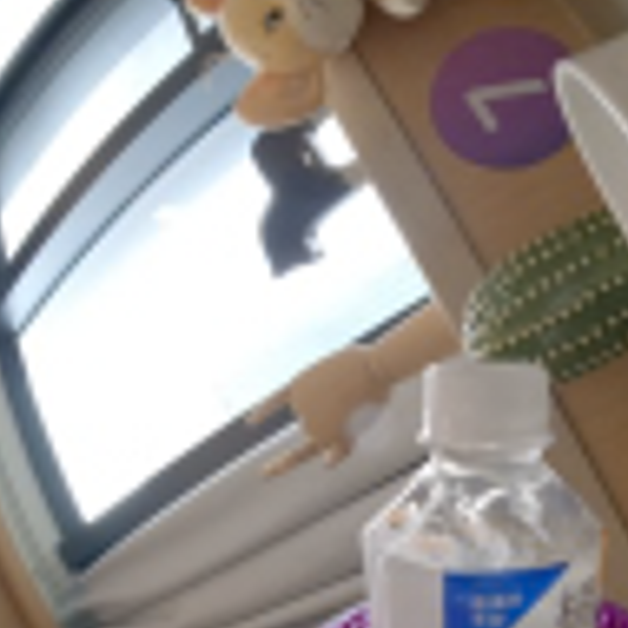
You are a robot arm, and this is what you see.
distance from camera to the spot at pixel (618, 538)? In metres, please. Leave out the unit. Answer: 0.349
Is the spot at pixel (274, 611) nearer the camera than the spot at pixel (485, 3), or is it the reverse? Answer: spot at pixel (485, 3)
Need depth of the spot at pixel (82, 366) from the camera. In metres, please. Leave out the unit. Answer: 1.539
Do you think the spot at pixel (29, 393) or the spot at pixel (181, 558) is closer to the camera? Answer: spot at pixel (181, 558)
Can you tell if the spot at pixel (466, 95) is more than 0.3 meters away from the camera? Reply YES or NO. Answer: YES
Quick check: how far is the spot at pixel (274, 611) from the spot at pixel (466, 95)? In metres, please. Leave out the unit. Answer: 0.798
